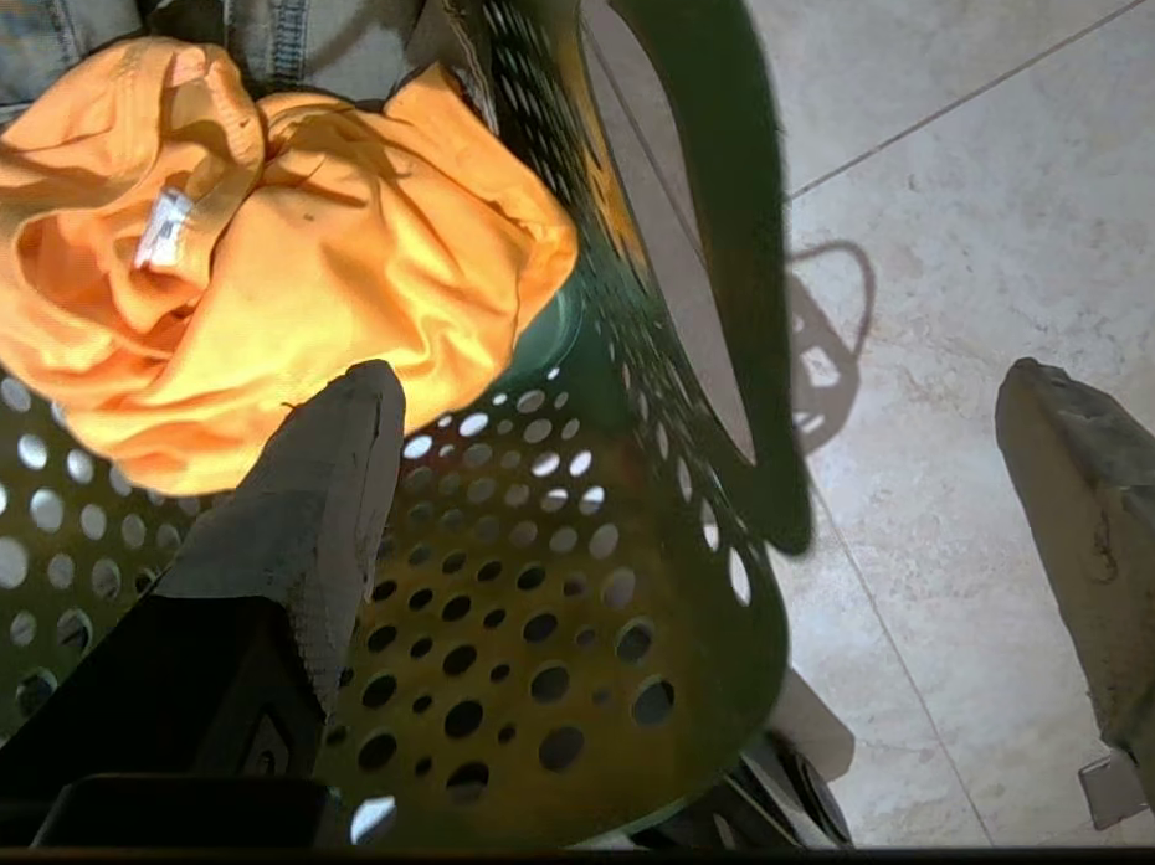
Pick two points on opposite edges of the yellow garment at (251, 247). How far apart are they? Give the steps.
Actual span: about 18.5 cm
Edge pixels: (31, 386), (470, 110)
Apparent span = sqrt((470 - 31)^2 + (386 - 110)^2) = 519 px
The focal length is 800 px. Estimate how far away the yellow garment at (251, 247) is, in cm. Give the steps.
Depth = focal length * actual span / apparent span = 800 * 18.5 / 519 = 28.5 cm
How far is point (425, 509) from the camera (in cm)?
44.8
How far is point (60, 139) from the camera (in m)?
0.26
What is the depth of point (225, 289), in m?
0.28
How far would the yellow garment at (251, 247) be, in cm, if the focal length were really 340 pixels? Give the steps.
Depth = focal length * actual span / apparent span = 340 * 18.5 / 519 = 12.1 cm
